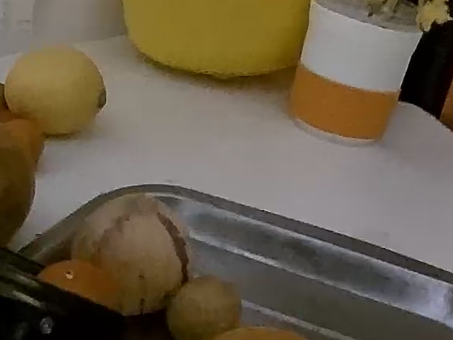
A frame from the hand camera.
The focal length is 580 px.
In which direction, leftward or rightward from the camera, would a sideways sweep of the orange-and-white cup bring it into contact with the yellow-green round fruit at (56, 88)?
Leftward
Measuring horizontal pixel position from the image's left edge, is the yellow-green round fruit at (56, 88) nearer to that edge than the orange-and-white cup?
Yes
